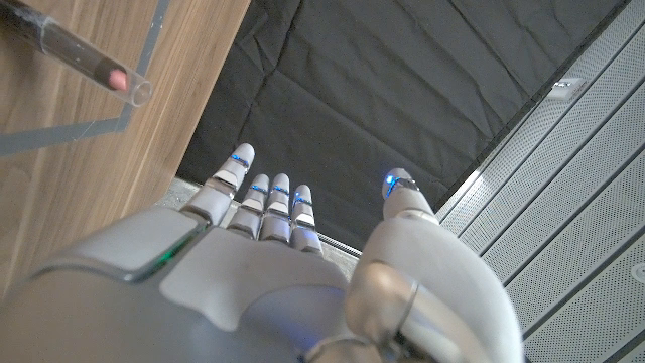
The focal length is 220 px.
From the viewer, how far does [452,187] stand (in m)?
0.851

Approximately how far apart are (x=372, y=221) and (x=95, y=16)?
83.1 cm

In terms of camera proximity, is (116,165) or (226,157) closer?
(116,165)

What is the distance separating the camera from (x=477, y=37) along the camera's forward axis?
63.9cm

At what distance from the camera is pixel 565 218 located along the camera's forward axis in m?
1.141

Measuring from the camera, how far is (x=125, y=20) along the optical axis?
20.4cm

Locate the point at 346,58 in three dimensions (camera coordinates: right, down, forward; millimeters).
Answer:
(76, -319, 603)

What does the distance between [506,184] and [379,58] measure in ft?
4.451

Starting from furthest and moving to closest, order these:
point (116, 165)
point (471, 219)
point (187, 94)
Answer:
point (471, 219)
point (187, 94)
point (116, 165)

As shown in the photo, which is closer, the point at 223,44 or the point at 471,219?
the point at 223,44

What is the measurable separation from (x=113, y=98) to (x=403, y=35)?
65.0cm

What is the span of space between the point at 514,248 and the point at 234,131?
1566mm

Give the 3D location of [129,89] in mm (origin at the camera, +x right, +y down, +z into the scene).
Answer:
(-121, -58, 143)

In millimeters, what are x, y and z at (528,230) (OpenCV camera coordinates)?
(1174, 224, 1246)

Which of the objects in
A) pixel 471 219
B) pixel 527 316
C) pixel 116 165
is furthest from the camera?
pixel 471 219

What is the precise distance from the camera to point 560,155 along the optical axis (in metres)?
1.260

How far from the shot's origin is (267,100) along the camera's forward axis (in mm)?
608

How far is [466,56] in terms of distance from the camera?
655 millimetres

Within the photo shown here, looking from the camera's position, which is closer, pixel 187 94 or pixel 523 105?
pixel 187 94

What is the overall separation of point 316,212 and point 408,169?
0.354 m

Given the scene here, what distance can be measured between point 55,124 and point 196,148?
17.69 inches

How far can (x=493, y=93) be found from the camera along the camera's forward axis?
71.2 cm

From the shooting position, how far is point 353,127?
2.261 ft
